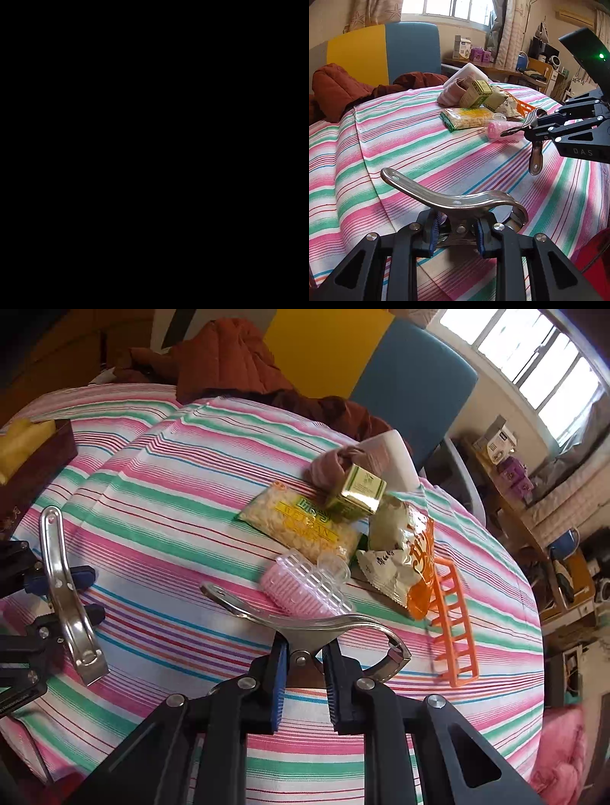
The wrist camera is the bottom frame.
Query: What's the range from the camera to pixel (242, 422)? (in centimeters) Use a full sentence.
Result: Pixel (242, 422) sits 25.7 centimeters from the camera.
Query: How much is the distance from the pink brush at (301, 592) to pixel (150, 437)? (in centimeters) Use a full sentence.
Result: The direct distance between the pink brush at (301, 592) and pixel (150, 437) works out to 25.6 centimeters.
Query: Is pixel (472, 436) located more distant from the camera compared to pixel (271, 715)? (Y/N)
Result: Y
Query: Work out how far the pink brush at (301, 592) is from the camera's viewpoint. (in centimeters) Use a full sentence.
Result: The camera sees the pink brush at (301, 592) at a depth of 15.8 centimeters.
Query: depth from camera for the snack bag at (301, 526)
(in centimeters) Use a full sentence.
Result: The photo places the snack bag at (301, 526) at a depth of 19.3 centimeters.
Query: Quick one: pixel (150, 437) nearer the lens than pixel (322, 775)? (Y/N)
Result: N
Query: The green box at (359, 493) and the snack bag at (301, 526): distance? (in centimeters) Use a full sentence.
Result: The direct distance between the green box at (359, 493) and the snack bag at (301, 526) works out to 5.5 centimeters.
